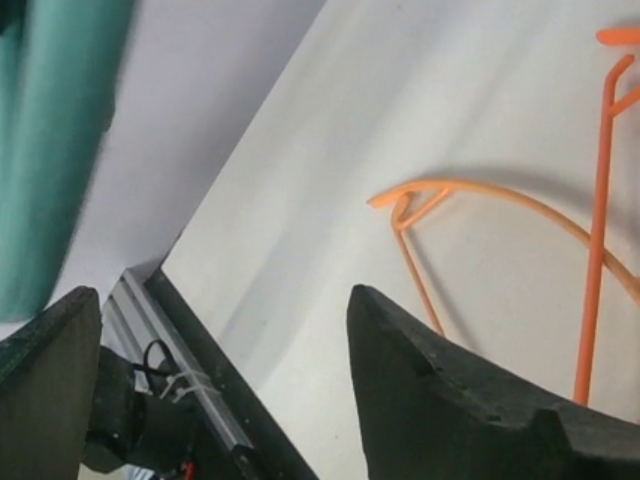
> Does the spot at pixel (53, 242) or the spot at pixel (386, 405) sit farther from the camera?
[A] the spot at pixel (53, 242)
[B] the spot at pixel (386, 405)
[B]
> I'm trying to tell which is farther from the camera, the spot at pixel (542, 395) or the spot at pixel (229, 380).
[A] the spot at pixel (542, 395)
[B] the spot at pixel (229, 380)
[B]
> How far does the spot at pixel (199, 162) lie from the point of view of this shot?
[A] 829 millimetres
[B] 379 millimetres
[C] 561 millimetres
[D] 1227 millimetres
[A]
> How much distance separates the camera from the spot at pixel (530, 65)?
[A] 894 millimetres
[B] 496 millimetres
[B]
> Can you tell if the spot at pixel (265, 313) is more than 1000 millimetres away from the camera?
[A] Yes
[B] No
[B]
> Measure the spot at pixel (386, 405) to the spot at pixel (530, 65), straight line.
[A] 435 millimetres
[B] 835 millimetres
[A]
